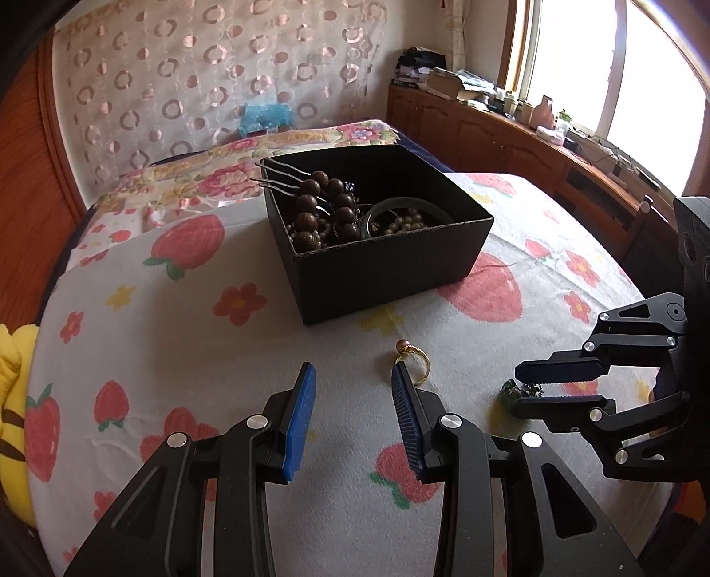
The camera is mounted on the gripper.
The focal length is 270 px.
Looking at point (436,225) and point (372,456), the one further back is point (436,225).
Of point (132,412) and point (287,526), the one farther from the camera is point (132,412).
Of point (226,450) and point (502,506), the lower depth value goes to point (226,450).
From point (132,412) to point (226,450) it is 0.113 m.
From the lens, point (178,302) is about 0.166 m away.
